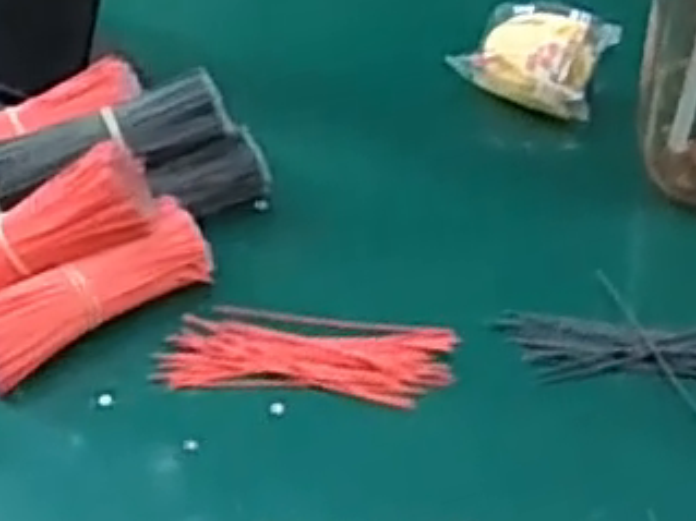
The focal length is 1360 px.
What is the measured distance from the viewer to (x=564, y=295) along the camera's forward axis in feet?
2.118

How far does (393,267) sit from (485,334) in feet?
0.224

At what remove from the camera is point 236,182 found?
2.242 ft

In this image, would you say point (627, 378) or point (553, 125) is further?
point (553, 125)

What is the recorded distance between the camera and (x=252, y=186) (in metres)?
0.686

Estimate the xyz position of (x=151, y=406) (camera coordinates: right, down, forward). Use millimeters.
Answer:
(-89, 67, 624)

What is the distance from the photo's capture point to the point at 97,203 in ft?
2.090

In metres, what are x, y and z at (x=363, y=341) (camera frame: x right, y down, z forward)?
(0.007, 0.038, 0.633)

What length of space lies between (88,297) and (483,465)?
197 millimetres

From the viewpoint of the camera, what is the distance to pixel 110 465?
604 millimetres

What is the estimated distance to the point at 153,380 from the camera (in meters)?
0.633

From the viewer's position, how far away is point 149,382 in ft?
2.077

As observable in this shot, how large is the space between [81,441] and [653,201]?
1.052 feet

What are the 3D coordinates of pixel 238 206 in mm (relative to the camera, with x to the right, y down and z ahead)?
(-56, -28, 710)

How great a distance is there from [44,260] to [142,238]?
0.150 feet

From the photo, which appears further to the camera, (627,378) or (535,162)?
(535,162)

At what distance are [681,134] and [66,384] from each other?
32.9cm

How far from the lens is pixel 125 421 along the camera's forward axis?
2.032 feet

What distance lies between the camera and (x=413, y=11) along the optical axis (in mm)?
1047
